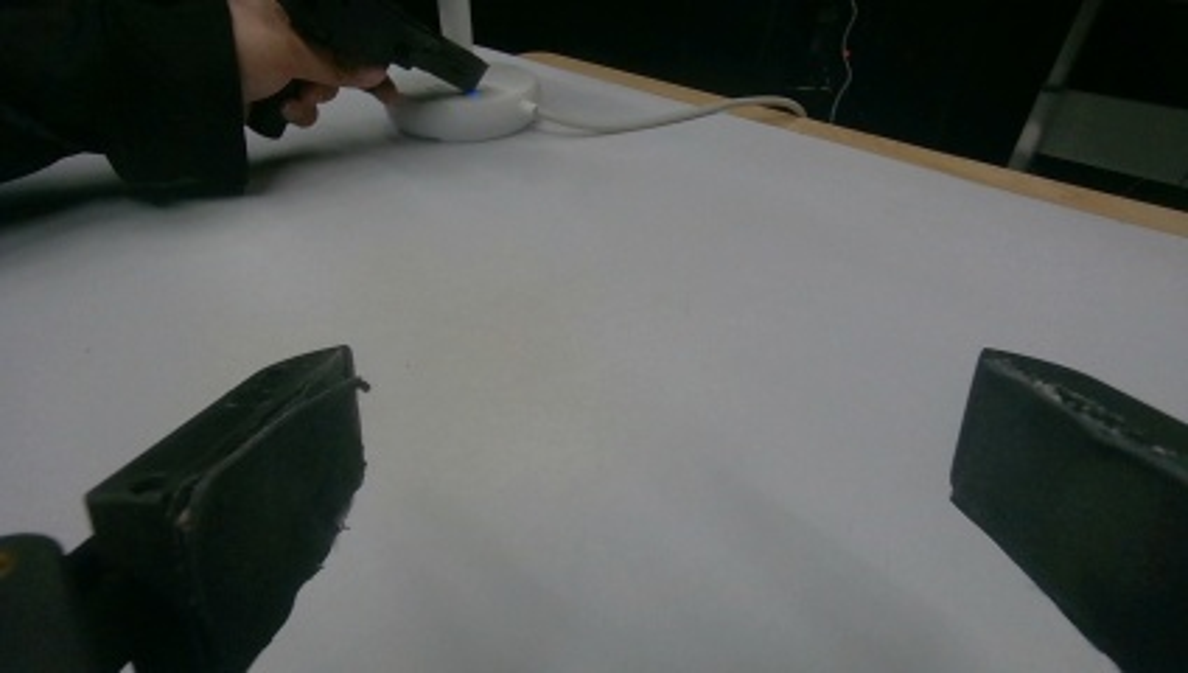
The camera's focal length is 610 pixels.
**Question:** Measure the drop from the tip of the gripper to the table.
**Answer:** Around 0.084 metres.

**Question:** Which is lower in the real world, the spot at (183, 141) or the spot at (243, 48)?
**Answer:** The spot at (183, 141).

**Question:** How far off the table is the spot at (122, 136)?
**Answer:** Around 0.043 metres.

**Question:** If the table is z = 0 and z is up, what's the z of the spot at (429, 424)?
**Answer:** Around 0.000 metres.

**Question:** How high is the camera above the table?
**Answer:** Around 0.161 metres.

